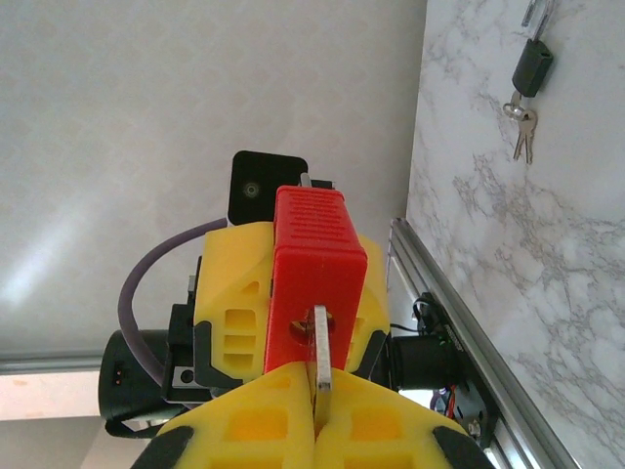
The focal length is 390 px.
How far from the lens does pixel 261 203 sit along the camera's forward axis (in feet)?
0.67

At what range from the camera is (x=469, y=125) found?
1.271 ft

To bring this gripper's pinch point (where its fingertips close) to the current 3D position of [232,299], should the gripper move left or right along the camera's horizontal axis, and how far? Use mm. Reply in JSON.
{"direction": "left", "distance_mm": 25}

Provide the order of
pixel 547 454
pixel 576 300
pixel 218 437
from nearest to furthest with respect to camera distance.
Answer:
pixel 218 437
pixel 576 300
pixel 547 454

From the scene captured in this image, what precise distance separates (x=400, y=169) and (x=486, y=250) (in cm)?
33.5

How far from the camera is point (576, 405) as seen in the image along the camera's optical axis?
0.810ft

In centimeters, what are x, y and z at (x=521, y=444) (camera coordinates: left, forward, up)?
(-17.2, 31.2, -16.9)

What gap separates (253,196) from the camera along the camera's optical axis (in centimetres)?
20.3

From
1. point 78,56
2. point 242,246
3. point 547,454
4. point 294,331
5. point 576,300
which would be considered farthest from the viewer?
point 78,56

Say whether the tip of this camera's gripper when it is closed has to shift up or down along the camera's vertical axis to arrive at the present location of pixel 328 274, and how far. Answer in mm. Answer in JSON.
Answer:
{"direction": "up", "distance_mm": 28}

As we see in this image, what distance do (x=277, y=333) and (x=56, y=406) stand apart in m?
2.51

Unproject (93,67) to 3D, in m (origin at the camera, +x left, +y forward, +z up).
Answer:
(0.324, 0.563, 0.251)

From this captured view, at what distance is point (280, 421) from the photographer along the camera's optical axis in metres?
0.07

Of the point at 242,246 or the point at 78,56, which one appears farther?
the point at 78,56

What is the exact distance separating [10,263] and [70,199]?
0.610 feet

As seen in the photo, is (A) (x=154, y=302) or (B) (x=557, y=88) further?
(A) (x=154, y=302)

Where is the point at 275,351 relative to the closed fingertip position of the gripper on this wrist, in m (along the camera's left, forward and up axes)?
(0.010, 0.004, 0.007)

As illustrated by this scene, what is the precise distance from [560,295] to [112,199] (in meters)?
0.66

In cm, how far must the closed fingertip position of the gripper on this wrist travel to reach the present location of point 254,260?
4.1

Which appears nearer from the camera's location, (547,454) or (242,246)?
(242,246)

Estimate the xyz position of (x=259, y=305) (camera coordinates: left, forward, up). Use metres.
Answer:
(0.017, 0.121, -0.021)

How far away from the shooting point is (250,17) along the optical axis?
55.1 cm

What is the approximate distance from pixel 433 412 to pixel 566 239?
236 mm

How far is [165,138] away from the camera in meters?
0.62

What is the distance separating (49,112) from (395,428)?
70.4cm

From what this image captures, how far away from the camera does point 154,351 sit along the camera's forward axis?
23.3 cm

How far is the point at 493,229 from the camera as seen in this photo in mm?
347
